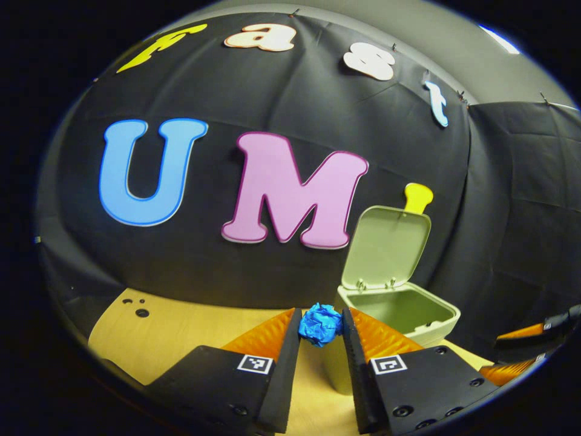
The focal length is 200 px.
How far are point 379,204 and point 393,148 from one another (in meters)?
0.211

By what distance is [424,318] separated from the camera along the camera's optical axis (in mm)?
288

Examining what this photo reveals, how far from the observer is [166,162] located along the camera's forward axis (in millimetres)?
375

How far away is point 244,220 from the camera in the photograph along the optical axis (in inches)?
18.49

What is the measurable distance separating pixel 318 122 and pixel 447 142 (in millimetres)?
580

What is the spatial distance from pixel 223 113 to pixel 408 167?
0.580 metres

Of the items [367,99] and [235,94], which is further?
[367,99]

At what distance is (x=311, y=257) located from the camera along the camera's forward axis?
0.543 metres

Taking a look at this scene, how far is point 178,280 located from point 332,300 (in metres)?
0.513

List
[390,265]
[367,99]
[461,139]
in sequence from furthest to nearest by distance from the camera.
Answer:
[461,139]
[367,99]
[390,265]

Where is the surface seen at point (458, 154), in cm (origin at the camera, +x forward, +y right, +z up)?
(57.2, 72.4, 33.4)

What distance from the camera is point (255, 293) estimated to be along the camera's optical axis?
545 millimetres

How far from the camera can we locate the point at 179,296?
0.504 meters

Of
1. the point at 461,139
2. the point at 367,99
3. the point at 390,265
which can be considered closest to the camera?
the point at 390,265

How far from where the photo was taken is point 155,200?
0.392 metres

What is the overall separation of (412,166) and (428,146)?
0.134 metres

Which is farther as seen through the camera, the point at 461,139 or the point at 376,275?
the point at 461,139

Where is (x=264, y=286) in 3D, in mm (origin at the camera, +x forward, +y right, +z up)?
(544, -84, -231)

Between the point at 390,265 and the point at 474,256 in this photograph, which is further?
the point at 474,256

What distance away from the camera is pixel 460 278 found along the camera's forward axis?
0.602 meters

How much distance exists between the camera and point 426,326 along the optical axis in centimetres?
19.6

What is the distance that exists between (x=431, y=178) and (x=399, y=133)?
234mm

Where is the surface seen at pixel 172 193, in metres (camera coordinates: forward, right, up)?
(0.402, -0.288, 0.067)
